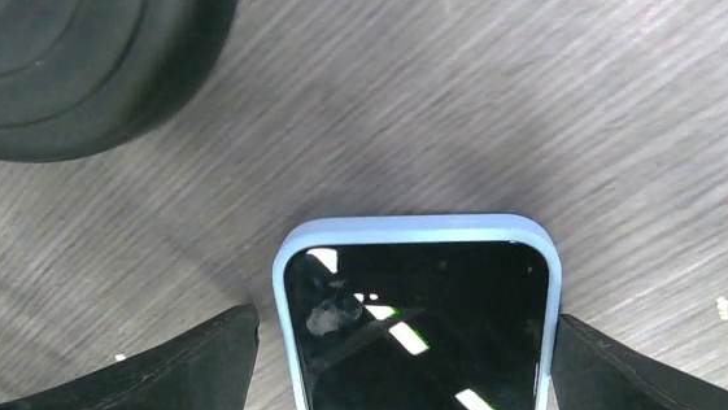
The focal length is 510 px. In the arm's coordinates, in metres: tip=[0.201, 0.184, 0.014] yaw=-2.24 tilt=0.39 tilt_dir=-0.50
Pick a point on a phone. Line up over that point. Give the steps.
Phone: pixel (421, 318)
Going straight down, the gripper lands at: (399, 328)
Offset right in the image: about 0.006 m
Offset up in the image: about 0.010 m
Image right, in the arm's axes = (cos(yaw), sin(yaw)) = (cos(-2.24), sin(-2.24)) = (-0.620, -0.784)
Image up, in the arm's axes = (-sin(yaw), cos(yaw)) = (0.784, -0.620)
Move = offset right * image right + offset up * image up = 0.006 * (-0.620, -0.784) + 0.010 * (0.784, -0.620) = (0.004, -0.011) m
Target = tip + move = (0.201, 0.184) + (0.004, -0.011) = (0.205, 0.173) m
Distance to move = sqrt(0.004^2 + (-0.011)^2) = 0.012 m
Lined up before moving (within 0.02 m)? 0.012 < 0.02, so yes
